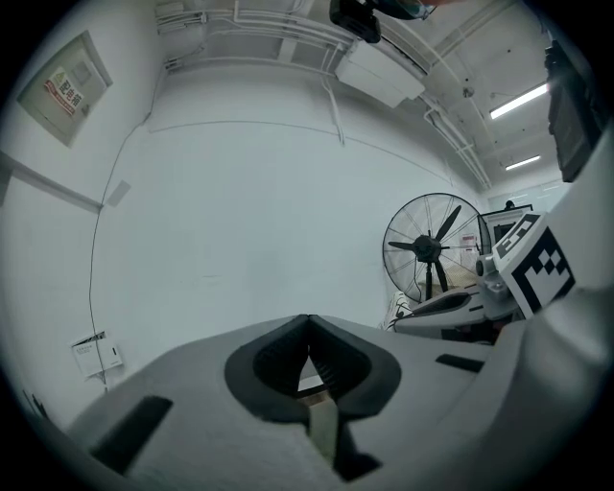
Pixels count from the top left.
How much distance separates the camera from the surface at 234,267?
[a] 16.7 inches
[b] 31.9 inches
b
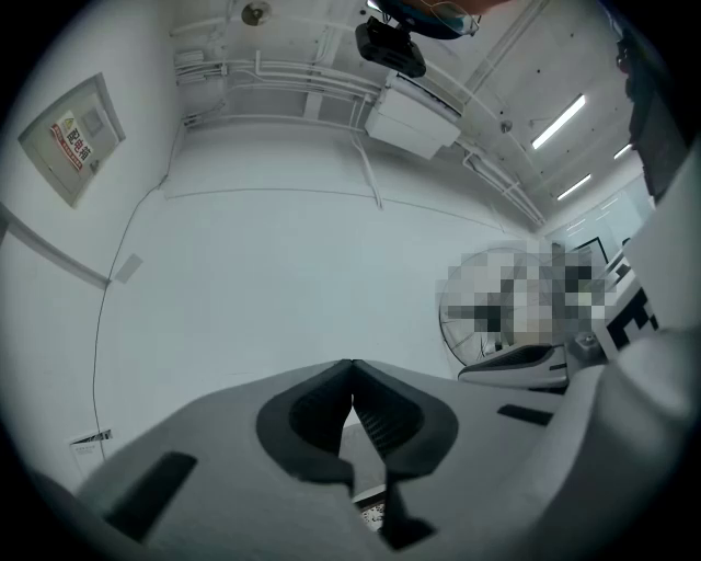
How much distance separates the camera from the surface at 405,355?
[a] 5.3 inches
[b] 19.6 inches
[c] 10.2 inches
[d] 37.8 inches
d
